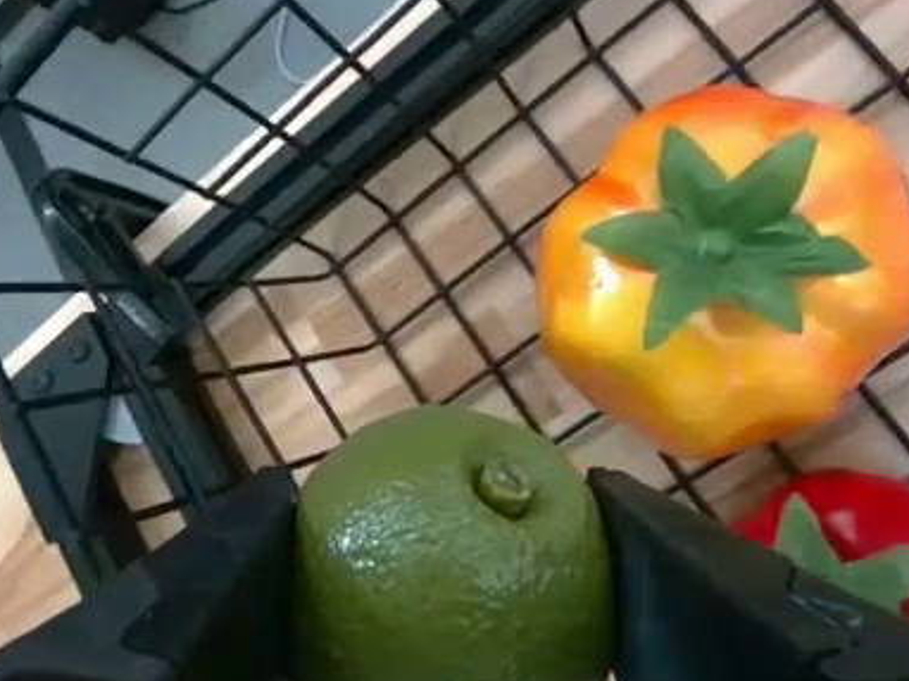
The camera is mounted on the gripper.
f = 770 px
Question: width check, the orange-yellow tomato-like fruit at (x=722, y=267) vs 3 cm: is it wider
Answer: yes

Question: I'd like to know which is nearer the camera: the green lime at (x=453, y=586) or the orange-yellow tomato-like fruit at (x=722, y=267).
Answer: That's the green lime.

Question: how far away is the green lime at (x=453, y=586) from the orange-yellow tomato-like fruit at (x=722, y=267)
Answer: It comes to 96 mm.

